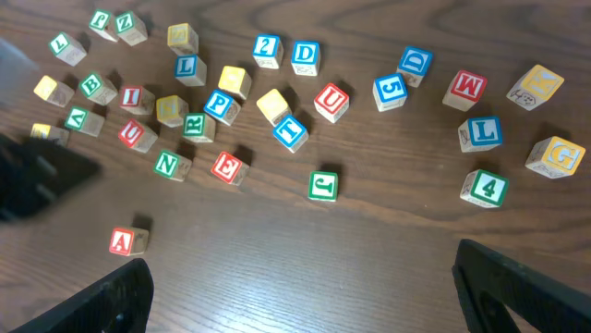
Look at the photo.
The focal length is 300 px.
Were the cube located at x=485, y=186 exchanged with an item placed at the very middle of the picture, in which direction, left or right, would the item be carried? right
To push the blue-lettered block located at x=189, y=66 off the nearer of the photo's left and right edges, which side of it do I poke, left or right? right
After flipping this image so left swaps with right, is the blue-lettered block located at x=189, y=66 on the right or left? right
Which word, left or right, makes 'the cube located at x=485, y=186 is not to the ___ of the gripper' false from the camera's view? right
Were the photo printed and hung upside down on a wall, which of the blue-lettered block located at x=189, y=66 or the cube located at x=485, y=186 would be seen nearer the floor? the blue-lettered block
